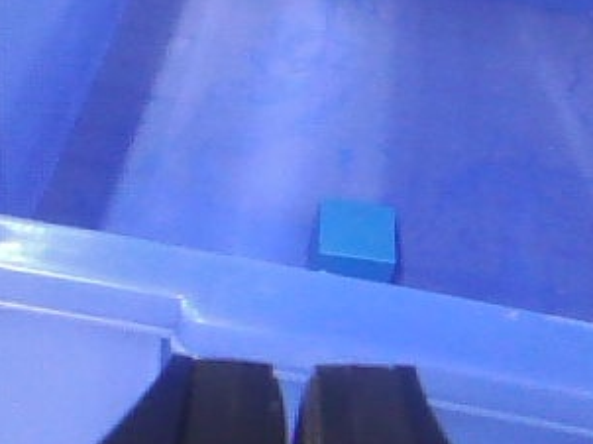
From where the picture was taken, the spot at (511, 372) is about 9.1 inches away.
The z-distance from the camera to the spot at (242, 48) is 23.0 inches.
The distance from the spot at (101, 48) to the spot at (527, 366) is 14.9 inches.
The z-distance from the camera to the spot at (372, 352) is 9.0 inches.
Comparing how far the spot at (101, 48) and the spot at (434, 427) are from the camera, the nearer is the spot at (434, 427).
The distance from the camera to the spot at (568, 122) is 22.9 inches.
